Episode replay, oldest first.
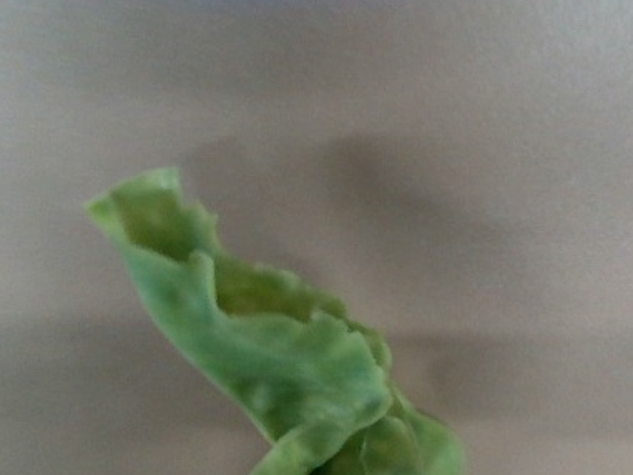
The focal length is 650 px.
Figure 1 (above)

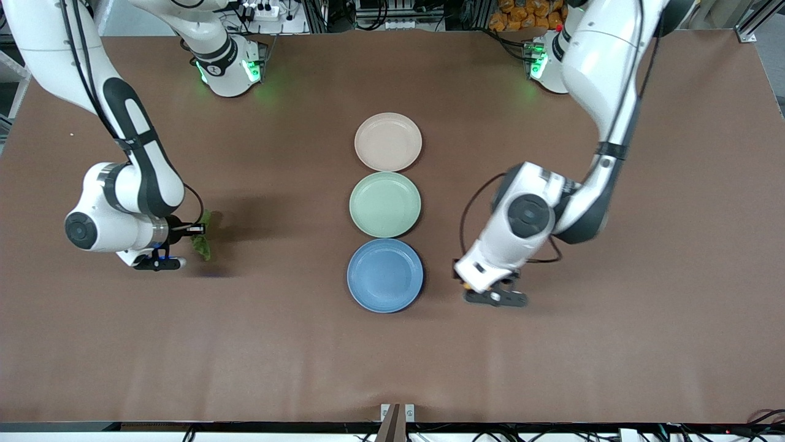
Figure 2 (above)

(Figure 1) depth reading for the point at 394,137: 14.7 cm
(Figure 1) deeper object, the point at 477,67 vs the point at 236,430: the point at 236,430
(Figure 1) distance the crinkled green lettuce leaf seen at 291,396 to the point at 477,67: 8.1 cm
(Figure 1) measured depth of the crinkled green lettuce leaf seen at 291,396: 13.6 cm
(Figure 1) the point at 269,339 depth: 12.8 cm
